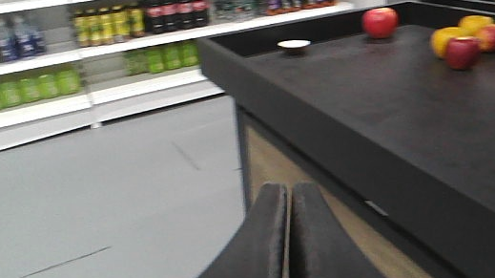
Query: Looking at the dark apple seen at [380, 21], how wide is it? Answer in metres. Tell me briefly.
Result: It measures about 0.10 m.
